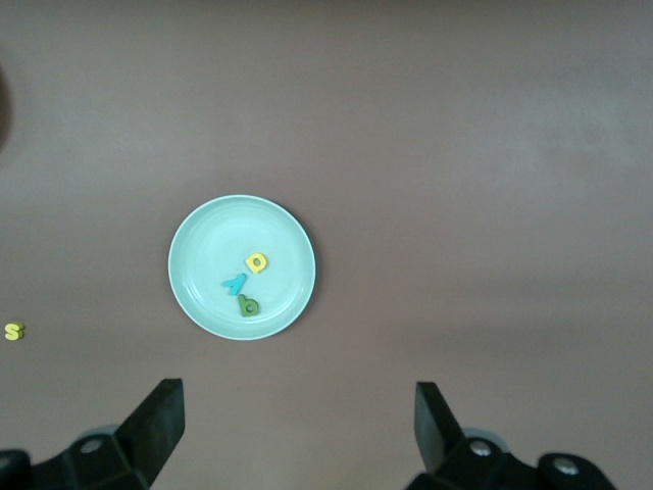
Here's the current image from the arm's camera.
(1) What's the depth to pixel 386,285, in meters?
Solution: 0.556 meters
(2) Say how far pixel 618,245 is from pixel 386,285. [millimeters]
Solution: 329 millimeters
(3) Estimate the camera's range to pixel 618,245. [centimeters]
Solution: 54.5 centimeters
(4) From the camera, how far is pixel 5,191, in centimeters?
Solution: 54.8 centimeters
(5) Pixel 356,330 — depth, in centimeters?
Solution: 56.5 centimeters
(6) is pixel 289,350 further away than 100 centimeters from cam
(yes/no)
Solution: no
